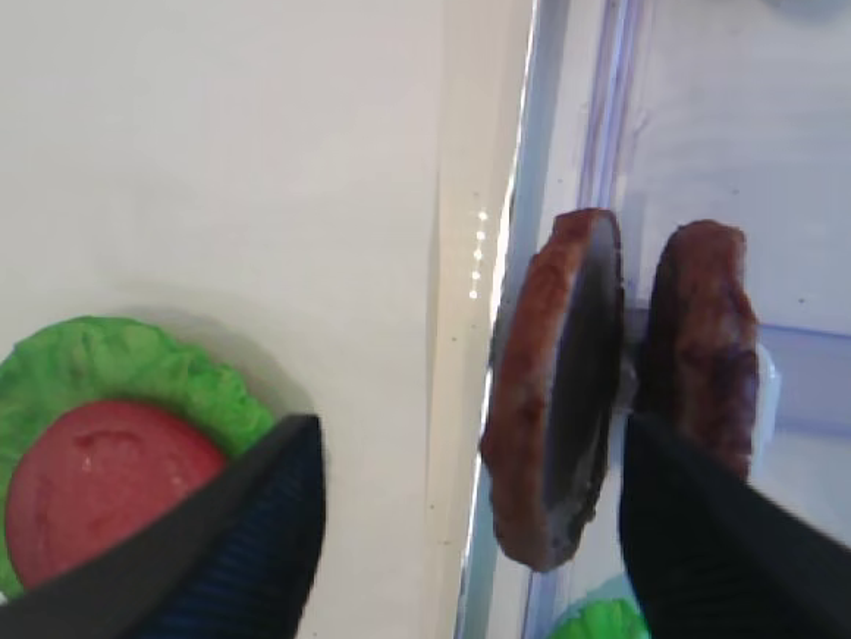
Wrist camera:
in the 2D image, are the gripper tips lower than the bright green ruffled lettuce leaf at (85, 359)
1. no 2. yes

2

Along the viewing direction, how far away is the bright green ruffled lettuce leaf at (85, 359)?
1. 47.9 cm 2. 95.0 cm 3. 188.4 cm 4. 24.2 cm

4

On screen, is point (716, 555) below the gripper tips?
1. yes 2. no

1

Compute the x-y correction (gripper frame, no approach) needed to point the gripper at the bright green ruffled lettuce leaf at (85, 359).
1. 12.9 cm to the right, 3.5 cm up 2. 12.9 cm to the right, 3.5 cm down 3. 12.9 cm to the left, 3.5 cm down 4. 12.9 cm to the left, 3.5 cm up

3

